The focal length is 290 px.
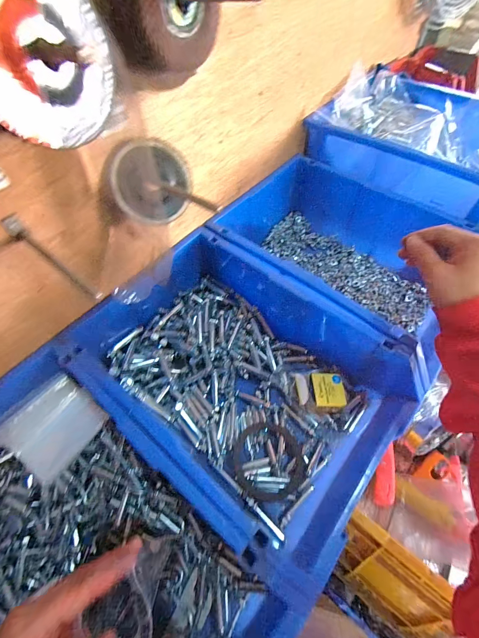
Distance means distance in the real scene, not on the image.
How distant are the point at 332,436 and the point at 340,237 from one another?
44.9 centimetres

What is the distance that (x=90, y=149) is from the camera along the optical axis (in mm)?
310

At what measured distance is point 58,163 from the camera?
29.6 cm

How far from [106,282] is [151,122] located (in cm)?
21.3

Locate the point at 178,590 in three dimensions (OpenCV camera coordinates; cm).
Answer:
(-7.8, 35.1, 37.0)

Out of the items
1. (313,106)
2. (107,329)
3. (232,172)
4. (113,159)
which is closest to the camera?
(113,159)

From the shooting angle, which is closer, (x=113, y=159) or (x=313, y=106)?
(x=113, y=159)

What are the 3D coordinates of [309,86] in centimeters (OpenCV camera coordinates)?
(13.0, -43.4, 53.6)

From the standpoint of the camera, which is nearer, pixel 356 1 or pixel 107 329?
pixel 107 329

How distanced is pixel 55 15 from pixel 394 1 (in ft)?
2.531

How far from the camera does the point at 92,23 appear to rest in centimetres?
19.4

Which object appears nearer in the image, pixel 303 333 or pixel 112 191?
pixel 112 191

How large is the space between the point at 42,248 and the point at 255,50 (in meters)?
0.396

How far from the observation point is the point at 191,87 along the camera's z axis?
1.191 ft

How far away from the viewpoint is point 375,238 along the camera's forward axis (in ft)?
2.095

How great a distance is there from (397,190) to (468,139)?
0.233 meters

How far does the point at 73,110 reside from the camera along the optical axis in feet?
0.662

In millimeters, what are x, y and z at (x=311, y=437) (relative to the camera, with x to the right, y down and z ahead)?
(115, 189, 458)

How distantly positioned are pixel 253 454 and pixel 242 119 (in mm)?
530

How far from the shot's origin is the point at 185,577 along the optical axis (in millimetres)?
375

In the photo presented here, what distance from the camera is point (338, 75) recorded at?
23.04 inches

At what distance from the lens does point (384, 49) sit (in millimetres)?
665

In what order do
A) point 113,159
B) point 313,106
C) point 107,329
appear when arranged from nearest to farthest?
point 113,159 → point 107,329 → point 313,106
